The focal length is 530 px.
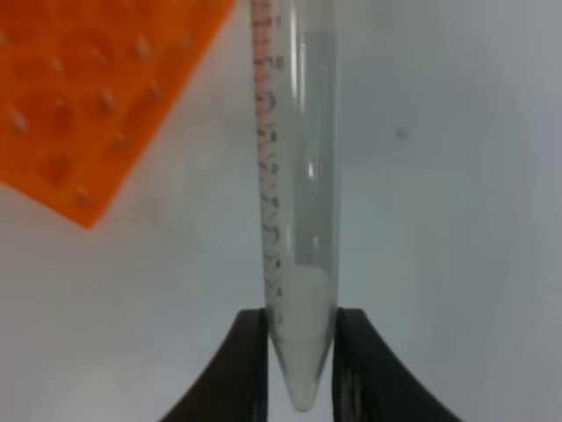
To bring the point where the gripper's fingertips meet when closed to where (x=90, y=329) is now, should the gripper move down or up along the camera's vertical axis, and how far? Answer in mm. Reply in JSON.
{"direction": "down", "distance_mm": 30}

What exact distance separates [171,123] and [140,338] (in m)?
0.119

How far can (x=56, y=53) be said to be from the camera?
0.815ft

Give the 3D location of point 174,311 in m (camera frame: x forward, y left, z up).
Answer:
(0.280, 0.057, -0.052)

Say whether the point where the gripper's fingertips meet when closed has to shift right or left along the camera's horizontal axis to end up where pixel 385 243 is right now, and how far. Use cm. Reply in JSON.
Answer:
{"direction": "right", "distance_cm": 5.6}

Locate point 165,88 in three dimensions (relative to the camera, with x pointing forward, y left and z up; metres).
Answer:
(0.277, 0.060, 0.063)

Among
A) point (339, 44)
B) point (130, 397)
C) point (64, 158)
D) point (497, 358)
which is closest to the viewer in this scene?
point (64, 158)

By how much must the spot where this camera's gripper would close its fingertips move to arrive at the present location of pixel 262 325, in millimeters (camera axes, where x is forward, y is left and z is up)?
(-12, 7, 7)

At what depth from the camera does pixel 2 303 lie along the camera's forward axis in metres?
0.271

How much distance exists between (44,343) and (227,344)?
0.205 meters

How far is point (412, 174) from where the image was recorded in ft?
1.036

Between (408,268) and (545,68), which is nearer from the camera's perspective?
(408,268)

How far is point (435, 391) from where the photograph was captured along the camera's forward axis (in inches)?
11.24

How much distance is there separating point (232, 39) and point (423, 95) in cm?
12.1

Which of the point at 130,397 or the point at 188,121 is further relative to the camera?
the point at 188,121

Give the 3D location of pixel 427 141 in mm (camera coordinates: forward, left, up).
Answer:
(322, -87, 42)

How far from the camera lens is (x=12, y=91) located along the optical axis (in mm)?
243

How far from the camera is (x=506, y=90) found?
337 millimetres

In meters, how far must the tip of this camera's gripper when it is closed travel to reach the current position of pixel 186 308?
0.171

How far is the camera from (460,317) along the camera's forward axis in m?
0.298

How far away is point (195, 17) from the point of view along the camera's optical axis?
0.270 m

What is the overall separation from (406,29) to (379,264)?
150 millimetres

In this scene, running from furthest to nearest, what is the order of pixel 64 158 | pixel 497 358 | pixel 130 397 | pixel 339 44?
pixel 339 44 → pixel 497 358 → pixel 130 397 → pixel 64 158

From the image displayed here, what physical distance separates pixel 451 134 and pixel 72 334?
9.48 inches

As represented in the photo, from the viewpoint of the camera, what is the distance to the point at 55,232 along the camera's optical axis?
0.283 m

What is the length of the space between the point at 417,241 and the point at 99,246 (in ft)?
0.574
